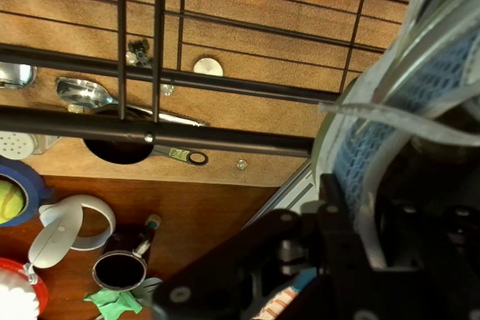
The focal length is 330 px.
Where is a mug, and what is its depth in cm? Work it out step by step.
Position in the image: (121, 266)
Edges: (103, 248), (147, 259)
Size in pixels = √((147 - 103)² + (259 - 248)²) = 45 px
Actual size ≈ 6.6 cm
Depth = focal length × actual size / size in pixels = 330 × 6.6 / 45 = 48.4 cm
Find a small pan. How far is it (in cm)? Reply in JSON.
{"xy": [117, 152], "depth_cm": 47.9}
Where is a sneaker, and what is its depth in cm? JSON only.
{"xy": [470, 62], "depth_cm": 10.6}
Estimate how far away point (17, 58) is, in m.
0.303
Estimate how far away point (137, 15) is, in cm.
43.0
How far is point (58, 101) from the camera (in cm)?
45.3
